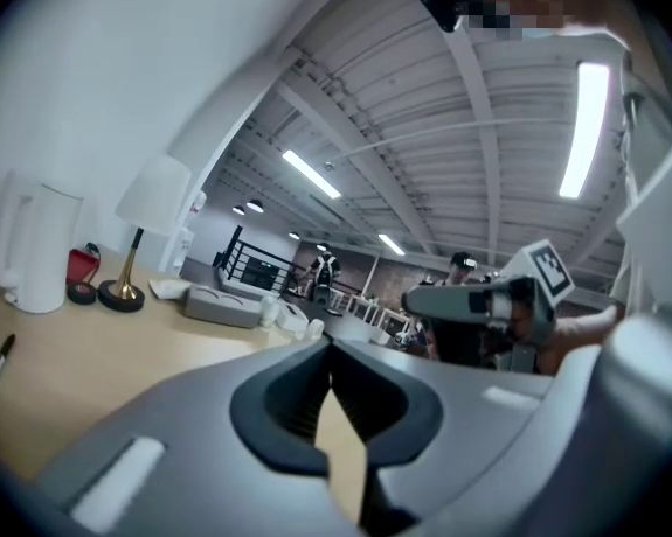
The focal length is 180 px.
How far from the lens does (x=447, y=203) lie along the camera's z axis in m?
2.706

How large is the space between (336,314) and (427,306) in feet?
4.304

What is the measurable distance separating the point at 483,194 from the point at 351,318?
2.597 meters

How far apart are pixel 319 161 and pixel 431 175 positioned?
2002mm

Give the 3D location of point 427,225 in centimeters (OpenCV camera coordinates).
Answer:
(214.2, -97.1, 379.7)

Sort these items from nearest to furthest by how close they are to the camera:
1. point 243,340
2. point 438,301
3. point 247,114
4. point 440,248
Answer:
1. point 438,301
2. point 243,340
3. point 247,114
4. point 440,248

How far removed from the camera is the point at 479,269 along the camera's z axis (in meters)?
3.656

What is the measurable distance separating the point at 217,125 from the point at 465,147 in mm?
2457

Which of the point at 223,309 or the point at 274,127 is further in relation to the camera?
the point at 274,127

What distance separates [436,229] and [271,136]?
4014 mm

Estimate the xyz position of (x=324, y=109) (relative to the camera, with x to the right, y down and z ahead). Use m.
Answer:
(-0.108, -1.766, 1.503)

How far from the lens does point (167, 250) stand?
0.962m

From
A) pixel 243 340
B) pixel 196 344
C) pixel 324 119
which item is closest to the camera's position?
pixel 196 344

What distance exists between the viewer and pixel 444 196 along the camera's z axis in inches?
100.74

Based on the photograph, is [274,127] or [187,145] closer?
[187,145]

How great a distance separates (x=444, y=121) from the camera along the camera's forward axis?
1.333 metres

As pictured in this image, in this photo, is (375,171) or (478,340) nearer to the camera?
(478,340)

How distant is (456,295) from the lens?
0.140 metres

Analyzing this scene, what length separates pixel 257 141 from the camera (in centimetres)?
269.6

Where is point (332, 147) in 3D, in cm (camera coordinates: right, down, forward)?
(-3.7, -195.2, 246.0)

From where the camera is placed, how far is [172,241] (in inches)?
40.57

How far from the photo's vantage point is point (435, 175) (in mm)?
2199

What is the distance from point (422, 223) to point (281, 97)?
3.505 meters
